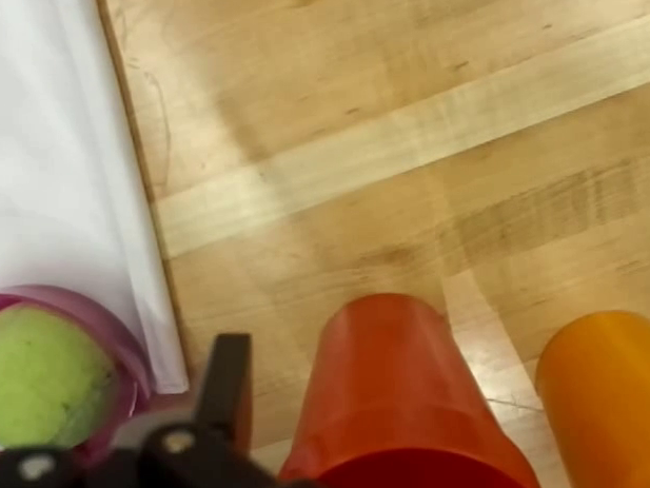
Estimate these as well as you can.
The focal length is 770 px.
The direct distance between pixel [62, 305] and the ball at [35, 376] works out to 4 cm.
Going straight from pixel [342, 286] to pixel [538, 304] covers 9 cm.
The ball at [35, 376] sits 30 cm from the camera.
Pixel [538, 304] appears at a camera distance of 35 cm.
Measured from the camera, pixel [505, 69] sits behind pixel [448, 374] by 5 cm.
